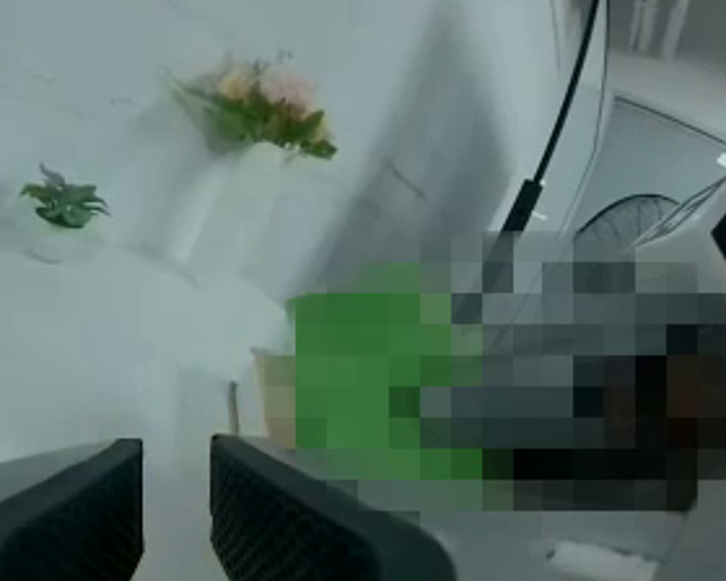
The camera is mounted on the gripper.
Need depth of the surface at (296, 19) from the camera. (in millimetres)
Maybe 499 mm.
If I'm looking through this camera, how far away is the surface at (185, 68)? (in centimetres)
Depth: 39.1 cm.
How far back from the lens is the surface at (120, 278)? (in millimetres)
Maybe 360 mm.
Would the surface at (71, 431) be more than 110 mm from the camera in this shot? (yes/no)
yes
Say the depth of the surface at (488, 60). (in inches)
The depth is 46.5 in.
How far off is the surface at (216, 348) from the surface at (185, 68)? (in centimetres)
I'd say 33.7 cm.
